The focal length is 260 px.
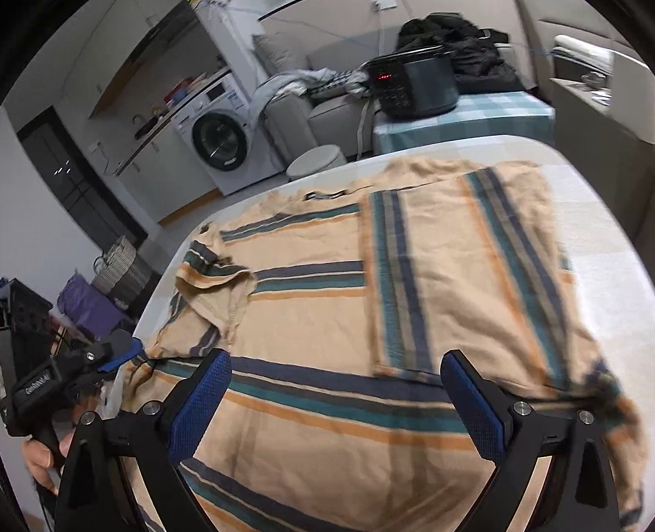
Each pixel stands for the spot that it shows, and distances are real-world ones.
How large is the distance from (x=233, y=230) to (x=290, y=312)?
0.746 ft

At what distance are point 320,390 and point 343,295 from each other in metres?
0.085

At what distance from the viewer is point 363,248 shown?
25.3cm

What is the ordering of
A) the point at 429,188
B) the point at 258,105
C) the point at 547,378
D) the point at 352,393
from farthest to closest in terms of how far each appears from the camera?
the point at 258,105 > the point at 429,188 > the point at 352,393 > the point at 547,378

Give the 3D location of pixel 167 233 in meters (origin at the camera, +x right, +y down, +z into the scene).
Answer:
(-1.662, -0.356, 2.358)

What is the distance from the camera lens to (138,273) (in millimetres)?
1306

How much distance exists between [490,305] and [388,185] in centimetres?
19.9

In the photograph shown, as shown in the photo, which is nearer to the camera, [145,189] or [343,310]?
[343,310]

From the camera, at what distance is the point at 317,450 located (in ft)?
0.491

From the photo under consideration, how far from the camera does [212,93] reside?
1.393 meters

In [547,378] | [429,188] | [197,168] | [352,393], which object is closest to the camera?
[547,378]

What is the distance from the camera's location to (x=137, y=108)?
1779 mm

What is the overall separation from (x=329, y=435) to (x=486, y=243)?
0.632 feet

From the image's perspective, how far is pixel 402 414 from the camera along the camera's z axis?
5.67 inches

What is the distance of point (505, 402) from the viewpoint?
63 mm

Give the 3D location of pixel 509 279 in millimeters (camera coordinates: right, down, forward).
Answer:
(135, 8, 162)

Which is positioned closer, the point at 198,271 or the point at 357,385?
the point at 357,385

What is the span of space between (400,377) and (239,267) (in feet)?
0.720

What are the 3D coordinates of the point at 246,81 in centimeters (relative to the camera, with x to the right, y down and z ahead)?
(-53.3, -122.0, 135.9)

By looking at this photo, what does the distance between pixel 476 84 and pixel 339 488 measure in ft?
3.813

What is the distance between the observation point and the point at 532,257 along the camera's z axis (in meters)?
0.161

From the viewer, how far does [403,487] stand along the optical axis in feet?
0.365
